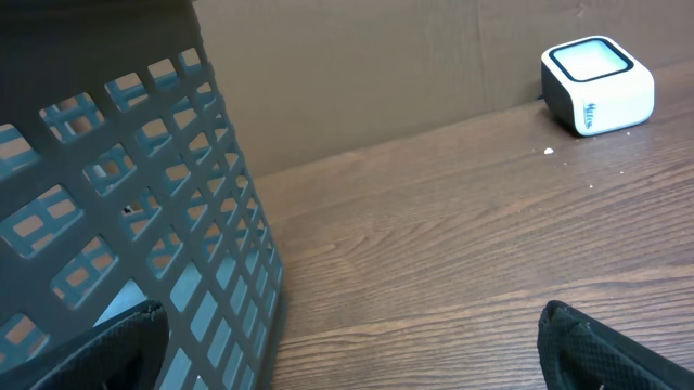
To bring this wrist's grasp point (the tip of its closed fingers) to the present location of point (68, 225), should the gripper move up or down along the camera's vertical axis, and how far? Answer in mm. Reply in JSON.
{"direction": "up", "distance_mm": 23}

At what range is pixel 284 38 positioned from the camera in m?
0.561

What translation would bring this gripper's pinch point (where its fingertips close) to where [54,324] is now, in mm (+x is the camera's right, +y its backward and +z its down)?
(-92, -15, 7)

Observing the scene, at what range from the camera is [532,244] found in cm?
32.2

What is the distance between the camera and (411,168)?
513mm

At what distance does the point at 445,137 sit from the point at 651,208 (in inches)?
11.70

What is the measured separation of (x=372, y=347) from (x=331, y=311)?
0.059 metres

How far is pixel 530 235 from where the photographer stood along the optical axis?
13.05 inches

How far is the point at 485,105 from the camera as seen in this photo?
0.594 m

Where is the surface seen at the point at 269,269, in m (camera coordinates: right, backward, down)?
(-0.068, -0.300, 0.062)

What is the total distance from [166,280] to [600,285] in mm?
298

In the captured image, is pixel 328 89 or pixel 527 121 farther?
pixel 328 89

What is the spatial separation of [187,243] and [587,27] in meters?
0.624

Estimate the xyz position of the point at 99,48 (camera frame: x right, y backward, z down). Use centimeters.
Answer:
(-10.3, -14.3, -6.1)

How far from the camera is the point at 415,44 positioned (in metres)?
0.553

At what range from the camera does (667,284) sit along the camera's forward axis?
9.94 inches

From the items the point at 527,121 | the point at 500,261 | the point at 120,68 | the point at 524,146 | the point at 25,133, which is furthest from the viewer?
the point at 527,121

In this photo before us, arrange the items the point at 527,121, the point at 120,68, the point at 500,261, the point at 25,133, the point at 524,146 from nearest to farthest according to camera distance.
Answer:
the point at 25,133
the point at 120,68
the point at 500,261
the point at 524,146
the point at 527,121

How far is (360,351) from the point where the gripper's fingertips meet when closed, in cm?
20.8

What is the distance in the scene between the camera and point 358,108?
613mm

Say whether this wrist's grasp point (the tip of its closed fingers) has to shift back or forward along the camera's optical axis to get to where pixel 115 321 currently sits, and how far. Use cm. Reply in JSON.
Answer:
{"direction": "back", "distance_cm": 1.7}

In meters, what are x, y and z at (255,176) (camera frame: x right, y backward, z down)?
(-0.186, -0.700, -0.041)

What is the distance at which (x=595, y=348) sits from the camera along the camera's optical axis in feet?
0.229

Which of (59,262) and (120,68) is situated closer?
(59,262)

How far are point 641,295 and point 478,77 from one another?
0.416 meters

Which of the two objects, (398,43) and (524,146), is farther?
(398,43)

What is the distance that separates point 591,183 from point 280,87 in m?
0.474
